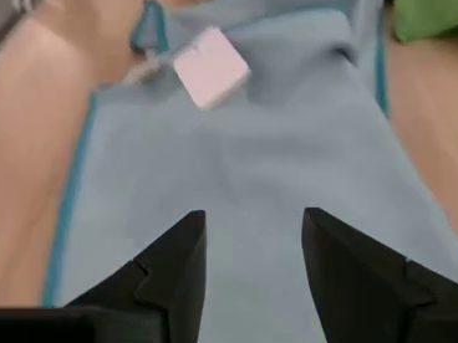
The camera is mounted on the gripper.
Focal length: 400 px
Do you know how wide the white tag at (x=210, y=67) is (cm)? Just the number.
3.5
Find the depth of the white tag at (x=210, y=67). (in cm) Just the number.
23.2
